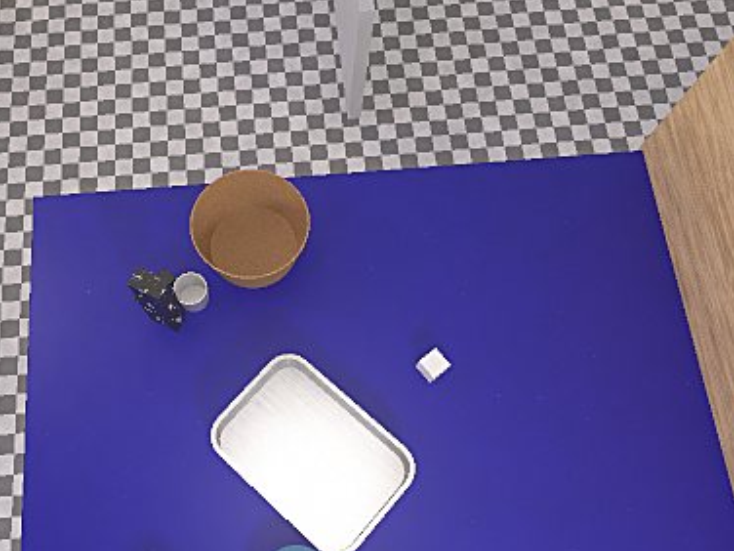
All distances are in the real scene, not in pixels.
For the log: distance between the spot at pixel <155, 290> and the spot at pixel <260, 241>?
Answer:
28 centimetres
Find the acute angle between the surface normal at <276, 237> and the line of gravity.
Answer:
0°
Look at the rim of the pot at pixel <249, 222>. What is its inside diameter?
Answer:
20 centimetres
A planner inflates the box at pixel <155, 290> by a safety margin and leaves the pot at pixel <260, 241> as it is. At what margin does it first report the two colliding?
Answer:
8 centimetres
